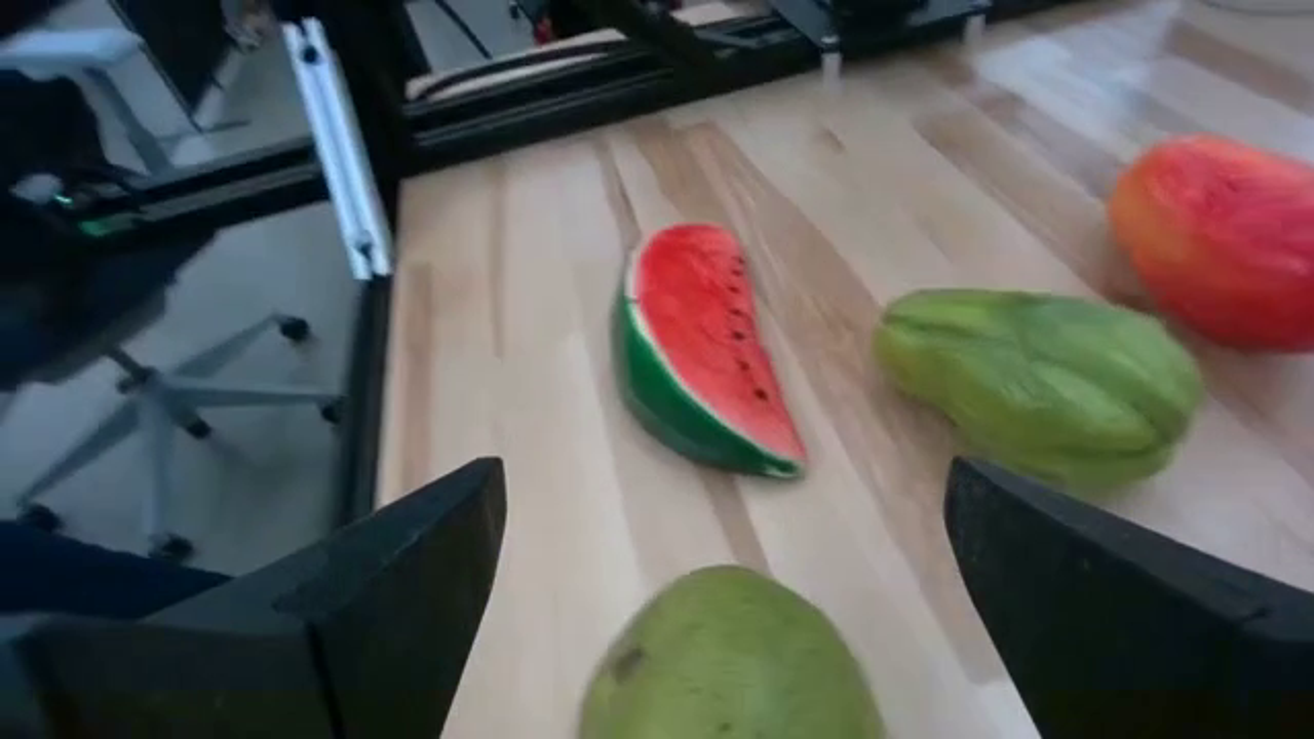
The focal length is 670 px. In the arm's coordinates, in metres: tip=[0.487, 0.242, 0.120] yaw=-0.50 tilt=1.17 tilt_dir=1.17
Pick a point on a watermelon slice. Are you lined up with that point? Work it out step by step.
Watermelon slice: at (701, 389)
Where the gripper would land if lowered vertically: (762, 621)
Error right in the image ≈ -0.017 m
Error up in the image ≈ 0.108 m
Image right, in the arm's axes = (cos(yaw), sin(yaw)) = (cos(-0.50), sin(-0.50)) = (0.878, -0.479)
Image up, in the arm's axes = (-sin(yaw), cos(yaw)) = (0.479, 0.878)
Move = error right × image right + error up × image up = -0.017 × (0.878, -0.479) + 0.108 × (0.479, 0.878) = (0.037, 0.103) m
New position = tip + move = (0.487, 0.242) + (0.037, 0.103) = (0.524, 0.345) m
Distance to move = √(0.037² + 0.103²) = 0.109 m
Lined up (within 0.02 m)? 0.109 ≥ 0.02, so no
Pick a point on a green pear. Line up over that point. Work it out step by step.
Green pear: at (727, 666)
Where the gripper would land if lowered vertically: (762, 621)
Error right in the image ≈ -0.008 m
Error up in the image ≈ -0.010 m
Image right, in the arm's axes = (cos(yaw), sin(yaw)) = (cos(-0.50), sin(-0.50)) = (0.878, -0.479)
Image up, in the arm's axes = (-sin(yaw), cos(yaw)) = (0.479, 0.878)
Move = error right × image right + error up × image up = -0.008 × (0.878, -0.479) + (-0.010) × (0.479, 0.878) = (-0.012, -0.005) m
New position = tip + move = (0.487, 0.242) + (-0.012, -0.005) = (0.475, 0.237) m
Distance to move = √((-0.012)² + (-0.005)²) = 0.013 m
Already lined up (within 0.02 m)? 0.013 < 0.02, so yes
